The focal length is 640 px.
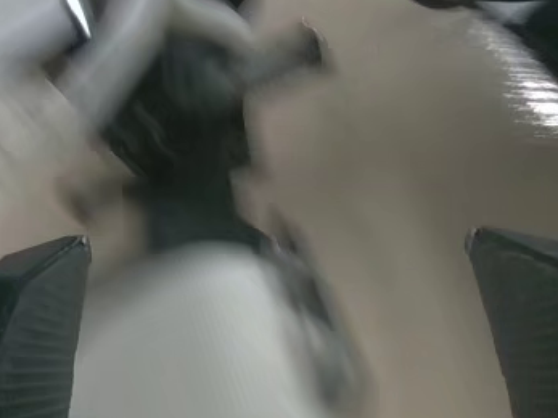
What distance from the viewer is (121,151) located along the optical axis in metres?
0.216

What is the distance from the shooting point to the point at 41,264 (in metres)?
0.081

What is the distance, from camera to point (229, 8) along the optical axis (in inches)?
8.89

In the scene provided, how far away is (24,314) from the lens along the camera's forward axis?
7.1 centimetres

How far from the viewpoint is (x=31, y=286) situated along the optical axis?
7.4 cm

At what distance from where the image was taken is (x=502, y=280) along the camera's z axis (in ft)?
0.305

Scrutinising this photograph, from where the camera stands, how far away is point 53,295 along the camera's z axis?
0.082m
